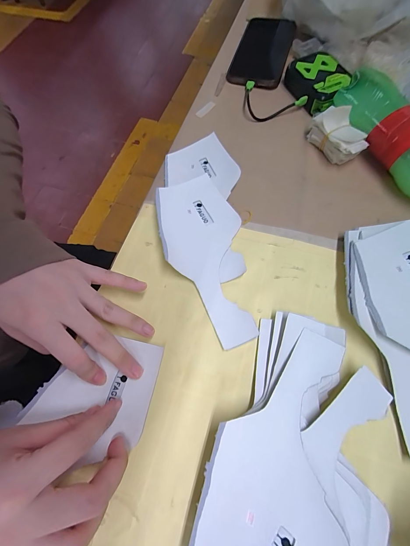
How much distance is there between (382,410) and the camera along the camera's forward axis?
20.1 centimetres

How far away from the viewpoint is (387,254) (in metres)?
0.25

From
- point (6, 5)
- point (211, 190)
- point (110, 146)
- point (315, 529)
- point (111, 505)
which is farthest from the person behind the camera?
point (6, 5)

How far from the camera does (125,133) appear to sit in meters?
1.43

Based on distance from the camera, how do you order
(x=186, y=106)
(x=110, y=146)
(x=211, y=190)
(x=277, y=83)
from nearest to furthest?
(x=211, y=190)
(x=277, y=83)
(x=110, y=146)
(x=186, y=106)

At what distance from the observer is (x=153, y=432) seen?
213mm

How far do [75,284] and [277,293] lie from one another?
0.619 ft

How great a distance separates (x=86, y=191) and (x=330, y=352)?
4.644 feet

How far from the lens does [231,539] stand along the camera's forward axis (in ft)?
0.54

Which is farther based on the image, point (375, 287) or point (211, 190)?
point (211, 190)

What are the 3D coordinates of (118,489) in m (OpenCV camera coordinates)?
(-0.067, 0.169, 0.197)

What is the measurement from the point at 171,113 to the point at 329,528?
1706mm

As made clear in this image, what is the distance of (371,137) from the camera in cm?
29.1

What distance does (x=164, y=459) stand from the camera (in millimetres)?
204

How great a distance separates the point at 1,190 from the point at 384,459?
400mm

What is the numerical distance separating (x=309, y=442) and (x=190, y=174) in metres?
0.29

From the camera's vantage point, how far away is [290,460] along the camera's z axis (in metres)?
0.18

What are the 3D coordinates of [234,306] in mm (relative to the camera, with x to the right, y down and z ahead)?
(29, 33, 246)

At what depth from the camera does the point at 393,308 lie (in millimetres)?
225

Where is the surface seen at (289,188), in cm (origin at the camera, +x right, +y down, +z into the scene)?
(10.3, -10.2, 30.7)

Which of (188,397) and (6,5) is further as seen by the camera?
(6,5)

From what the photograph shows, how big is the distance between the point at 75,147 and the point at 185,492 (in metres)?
1.62
